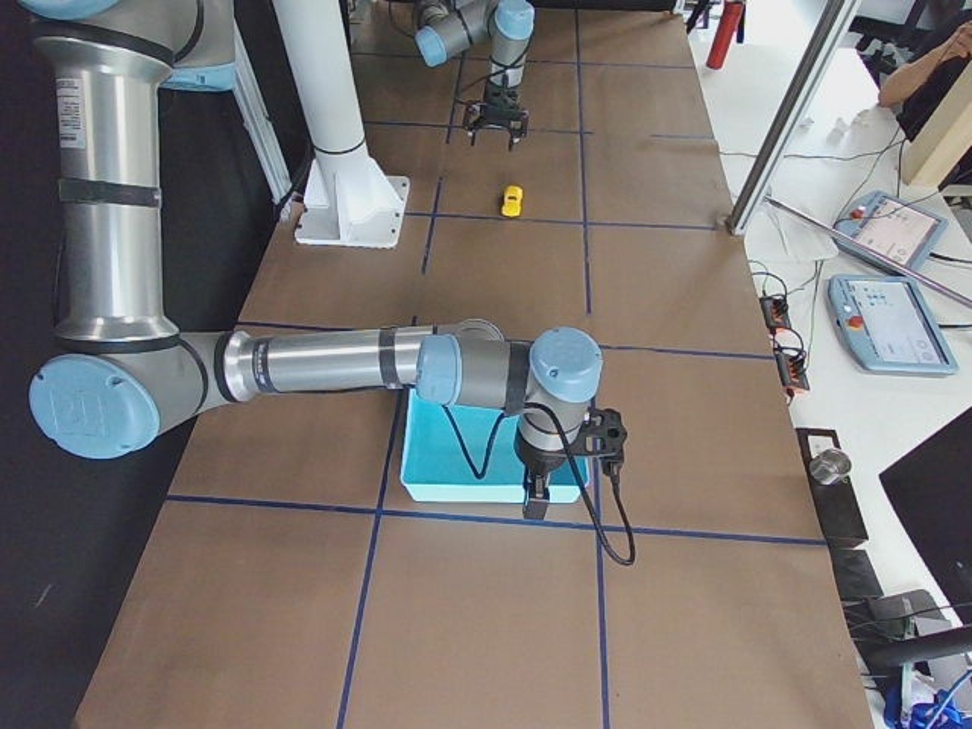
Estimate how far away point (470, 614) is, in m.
0.925
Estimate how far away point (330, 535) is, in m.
1.001
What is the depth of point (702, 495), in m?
1.043
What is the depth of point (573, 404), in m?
0.589
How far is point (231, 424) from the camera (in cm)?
112.3
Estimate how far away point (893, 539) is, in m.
1.095
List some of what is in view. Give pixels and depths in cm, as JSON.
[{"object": "yellow beetle toy car", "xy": [512, 202], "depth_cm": 147.0}, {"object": "red cylinder bottle", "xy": [723, 37], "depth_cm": 202.3}, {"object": "turquoise plastic bin", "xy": [451, 454], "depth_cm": 107.3}, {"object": "small metal cup", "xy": [829, 465], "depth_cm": 108.7}, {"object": "aluminium frame post", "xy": [834, 23], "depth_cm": 101.8}]
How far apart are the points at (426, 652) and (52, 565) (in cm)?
61.3
